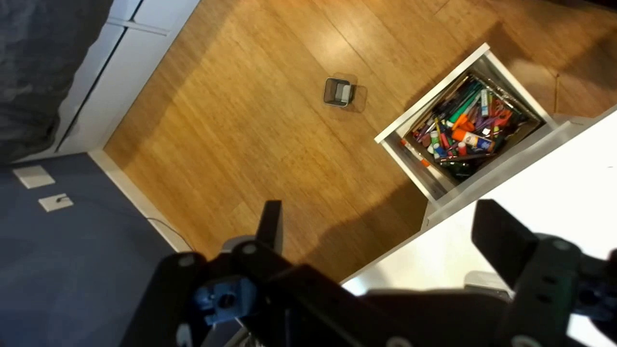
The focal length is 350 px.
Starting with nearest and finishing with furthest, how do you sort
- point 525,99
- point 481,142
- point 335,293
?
point 335,293
point 525,99
point 481,142

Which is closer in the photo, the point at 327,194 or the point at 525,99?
the point at 525,99

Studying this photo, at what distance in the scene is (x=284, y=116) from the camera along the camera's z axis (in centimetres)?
150.4

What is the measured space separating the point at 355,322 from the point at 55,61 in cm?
143.1

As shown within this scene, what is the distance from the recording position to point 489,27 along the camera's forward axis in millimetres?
1176

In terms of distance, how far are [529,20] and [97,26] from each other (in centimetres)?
141.3

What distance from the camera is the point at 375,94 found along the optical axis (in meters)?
1.350

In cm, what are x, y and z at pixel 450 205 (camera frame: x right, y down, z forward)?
(29.5, 6.3, 74.4)

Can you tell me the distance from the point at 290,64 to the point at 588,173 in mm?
1130

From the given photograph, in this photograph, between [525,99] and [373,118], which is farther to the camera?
[373,118]

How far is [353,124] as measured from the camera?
1.405 m

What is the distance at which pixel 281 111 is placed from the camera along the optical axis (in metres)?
1.502

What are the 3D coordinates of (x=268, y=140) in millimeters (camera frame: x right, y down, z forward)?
(-185, -154, 1559)

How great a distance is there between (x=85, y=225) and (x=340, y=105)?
48.54 inches

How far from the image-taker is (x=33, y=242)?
1.368m

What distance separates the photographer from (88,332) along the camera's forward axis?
1273 mm

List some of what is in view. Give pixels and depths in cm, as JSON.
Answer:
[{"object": "pulled-out white drawer", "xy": [434, 93], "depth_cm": 84.2}, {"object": "small dark square container", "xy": [330, 90], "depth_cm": 136.5}, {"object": "brown plank floor", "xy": [207, 126], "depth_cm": 165.7}]

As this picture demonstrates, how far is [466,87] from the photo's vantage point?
87.5cm
